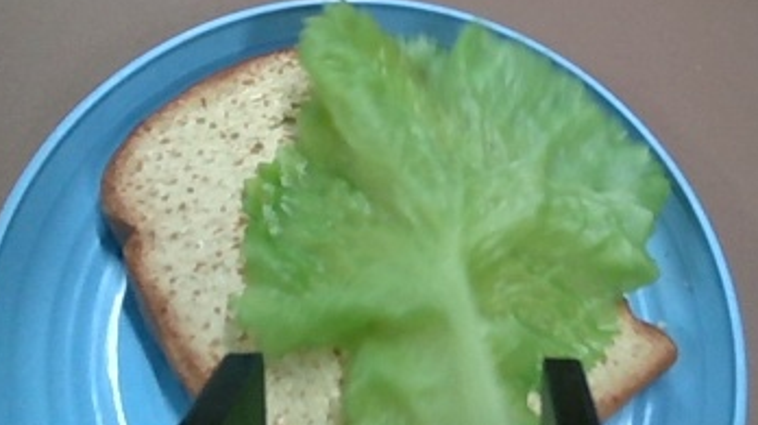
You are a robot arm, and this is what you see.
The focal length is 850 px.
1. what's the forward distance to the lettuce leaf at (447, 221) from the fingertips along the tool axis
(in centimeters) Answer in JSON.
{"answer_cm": 4.5}
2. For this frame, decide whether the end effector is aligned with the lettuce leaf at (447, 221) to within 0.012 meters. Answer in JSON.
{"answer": false}
